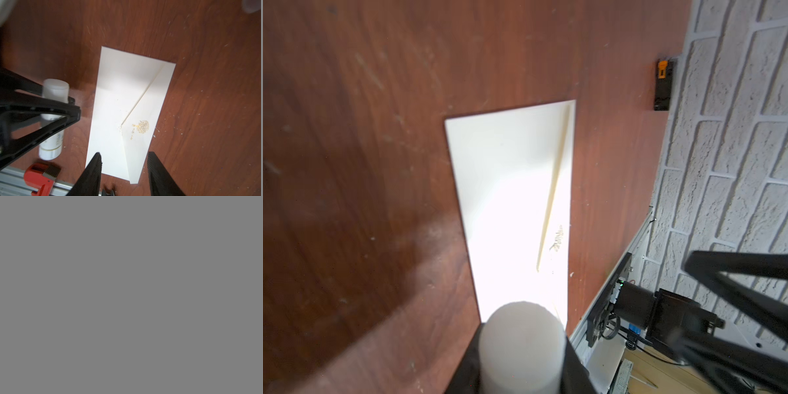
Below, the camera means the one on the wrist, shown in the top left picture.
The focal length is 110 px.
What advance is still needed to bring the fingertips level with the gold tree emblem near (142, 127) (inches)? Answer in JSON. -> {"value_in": 3.3}
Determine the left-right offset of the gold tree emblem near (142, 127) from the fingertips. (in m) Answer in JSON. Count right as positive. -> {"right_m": 0.034}
